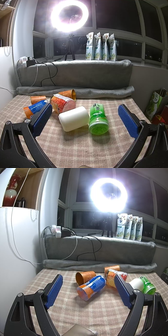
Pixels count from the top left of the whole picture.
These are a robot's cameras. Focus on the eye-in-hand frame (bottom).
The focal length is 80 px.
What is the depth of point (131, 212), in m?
1.055
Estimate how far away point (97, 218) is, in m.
1.164
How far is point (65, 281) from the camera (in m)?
0.384
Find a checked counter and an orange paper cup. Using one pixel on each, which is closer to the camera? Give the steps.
Checked counter: at (69, 310), depth ~ 22.8 cm
Orange paper cup: at (85, 277), depth ~ 34.3 cm
Depths: 22.8 < 34.3
Closer to the camera: checked counter
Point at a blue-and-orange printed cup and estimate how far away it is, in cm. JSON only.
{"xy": [91, 287], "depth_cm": 28.2}
